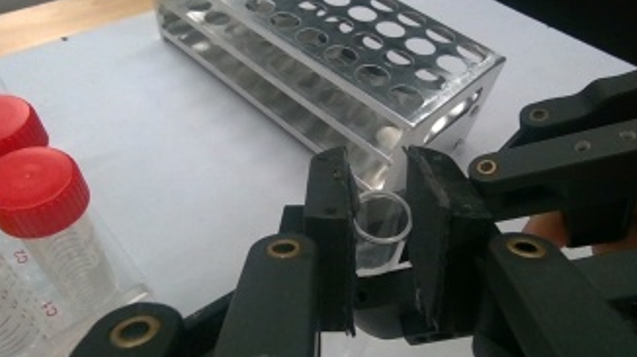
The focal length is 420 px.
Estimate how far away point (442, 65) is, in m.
0.25
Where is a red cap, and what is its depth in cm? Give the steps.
Position in the image: (34, 192)
Edge pixels: (14, 153), (54, 233)
Size in pixels = √((54 - 14)² + (233 - 153)²) = 89 px
Physical size ≈ 2.1 cm
Distance = focal length · physical size / size in pixels = 420 · 2.1 / 89 = 9.9 cm
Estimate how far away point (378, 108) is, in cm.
21.7
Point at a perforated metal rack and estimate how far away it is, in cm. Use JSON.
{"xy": [372, 80], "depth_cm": 22.8}
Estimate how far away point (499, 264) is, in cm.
6.8
